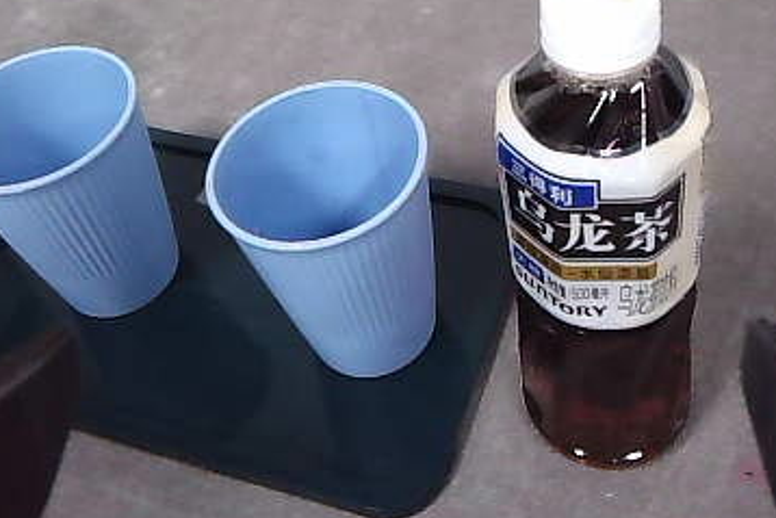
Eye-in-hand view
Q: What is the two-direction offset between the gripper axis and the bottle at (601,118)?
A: Right by 5.0 centimeters; down by 2.1 centimeters
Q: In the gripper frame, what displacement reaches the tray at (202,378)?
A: Left by 9.0 centimeters; down by 18.5 centimeters; forward by 25.0 centimeters
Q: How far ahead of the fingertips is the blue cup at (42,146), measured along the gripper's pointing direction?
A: Around 30.1 centimeters
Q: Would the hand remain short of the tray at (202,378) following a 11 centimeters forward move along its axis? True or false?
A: True
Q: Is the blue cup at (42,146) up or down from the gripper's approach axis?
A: Down
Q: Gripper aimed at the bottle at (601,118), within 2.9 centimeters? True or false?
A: False
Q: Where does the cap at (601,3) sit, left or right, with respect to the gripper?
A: Right
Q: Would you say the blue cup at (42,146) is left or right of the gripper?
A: Left
